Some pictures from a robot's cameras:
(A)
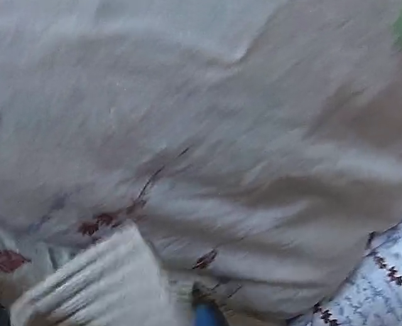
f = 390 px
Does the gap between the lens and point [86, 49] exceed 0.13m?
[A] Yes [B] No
B
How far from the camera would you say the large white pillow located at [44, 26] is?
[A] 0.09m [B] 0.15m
A
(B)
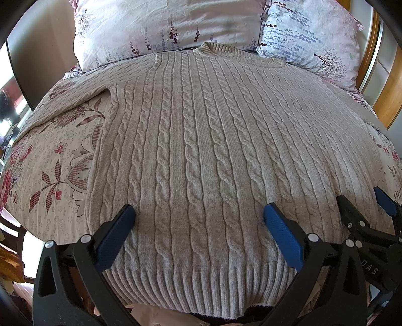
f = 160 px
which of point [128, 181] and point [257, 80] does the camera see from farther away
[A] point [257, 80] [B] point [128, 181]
A
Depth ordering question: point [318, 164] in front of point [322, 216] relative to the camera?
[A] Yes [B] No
B
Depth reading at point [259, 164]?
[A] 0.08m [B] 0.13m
B
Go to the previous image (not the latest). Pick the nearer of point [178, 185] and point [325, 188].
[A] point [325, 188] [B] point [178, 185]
B
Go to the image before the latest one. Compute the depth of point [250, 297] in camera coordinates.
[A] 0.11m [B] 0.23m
B
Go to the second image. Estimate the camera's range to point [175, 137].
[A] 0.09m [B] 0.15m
B
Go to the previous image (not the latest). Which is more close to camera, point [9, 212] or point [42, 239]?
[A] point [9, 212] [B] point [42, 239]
A
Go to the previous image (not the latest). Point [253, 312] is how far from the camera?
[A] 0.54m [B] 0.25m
B
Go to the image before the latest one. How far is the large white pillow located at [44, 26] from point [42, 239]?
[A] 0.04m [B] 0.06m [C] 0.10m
C
